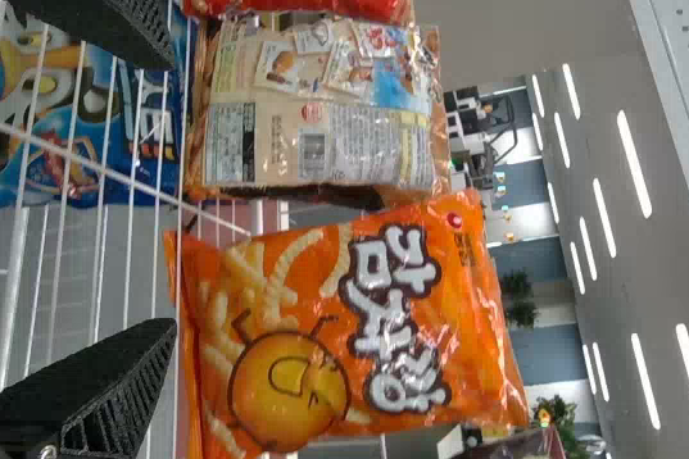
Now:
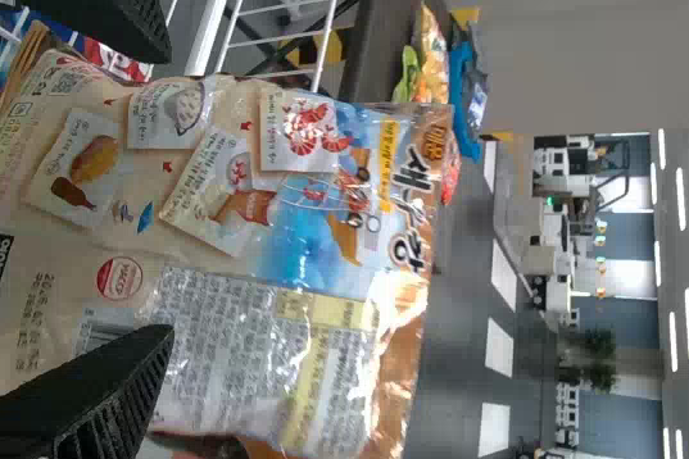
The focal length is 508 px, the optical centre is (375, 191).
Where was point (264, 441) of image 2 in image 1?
[390, 183]
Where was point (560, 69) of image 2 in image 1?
[446, 33]
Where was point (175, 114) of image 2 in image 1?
[317, 36]
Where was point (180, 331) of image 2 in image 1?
[344, 133]
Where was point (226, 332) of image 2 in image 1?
[366, 131]
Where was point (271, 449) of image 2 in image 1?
[393, 187]
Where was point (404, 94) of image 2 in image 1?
hidden
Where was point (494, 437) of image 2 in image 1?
hidden
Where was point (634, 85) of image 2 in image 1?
[508, 38]
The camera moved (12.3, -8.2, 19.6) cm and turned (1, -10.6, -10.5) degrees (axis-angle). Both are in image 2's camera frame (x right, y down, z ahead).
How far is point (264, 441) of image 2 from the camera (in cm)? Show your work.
Same point in image 1: (390, 183)
Lens distortion: small
With the camera's turn undone = (390, 183) rotated by (-1, 10.6, 10.5) degrees = (486, 203)
Shift in y = 203 − 441 = -238 px
Pixels from centre = 203 − 191 = 12 px
Depth = (focal length × move down − pixels from centre × move ahead) / shift = (508 × (-8.2) − 12 × 19.6) / (-238) = (-4165.6 − 235.2) / (-238) = -4400.8 / (-238) = 18.5 cm
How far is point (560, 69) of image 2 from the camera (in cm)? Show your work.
Same point in image 1: (446, 33)
Lens distortion: small
With the camera's turn undone = (446, 33) rotated by (-1, 10.6, 10.5) degrees = (573, 60)
Shift in x = 573 − 560 = 13 px
Pixels from centre = 573 − 375 = 198 px
Depth = (focal length × move right − pixels from centre × move ahead) / shift = (508 × 12.3 − 198 × 19.6) / 13 = (6248.4 − 3880.8) / 13 = 2367.6 / 13 = 182.1 cm
